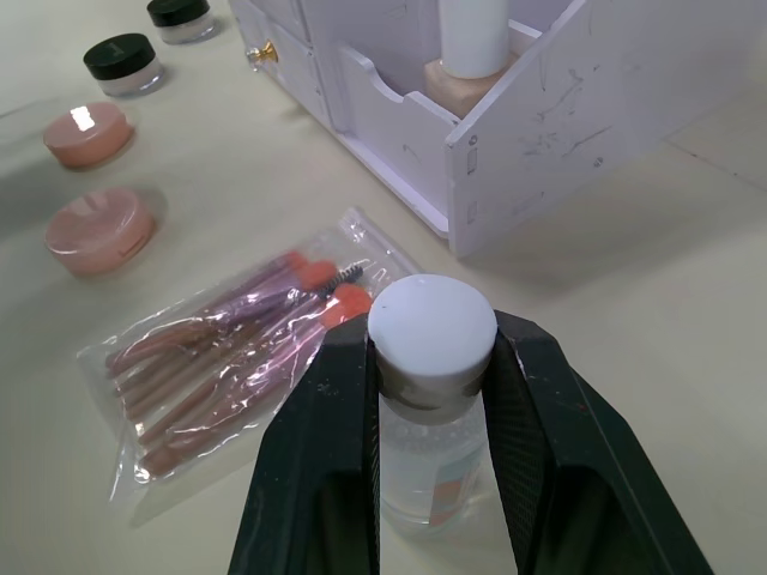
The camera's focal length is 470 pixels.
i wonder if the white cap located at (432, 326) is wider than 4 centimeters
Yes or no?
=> no
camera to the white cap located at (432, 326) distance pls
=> 82 millimeters
